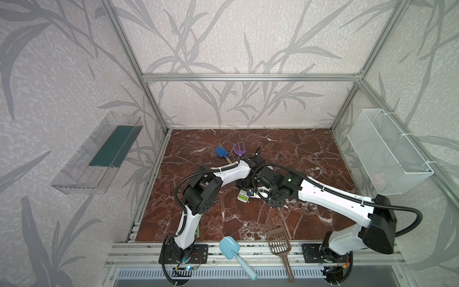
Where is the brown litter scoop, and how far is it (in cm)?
(279, 240), 79.3 cm
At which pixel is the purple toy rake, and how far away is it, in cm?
(239, 152), 111.8 cm
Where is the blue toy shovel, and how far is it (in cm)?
(221, 152), 111.1 cm
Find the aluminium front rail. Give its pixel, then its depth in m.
(121, 253), 0.769 m
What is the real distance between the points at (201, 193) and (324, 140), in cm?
95.9
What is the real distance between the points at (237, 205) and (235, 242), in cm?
17.0
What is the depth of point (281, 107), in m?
1.169
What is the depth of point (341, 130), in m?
1.213
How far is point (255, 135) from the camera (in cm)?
121.8
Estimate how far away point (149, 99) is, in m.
1.054
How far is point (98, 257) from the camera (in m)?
0.707
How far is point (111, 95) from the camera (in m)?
0.777
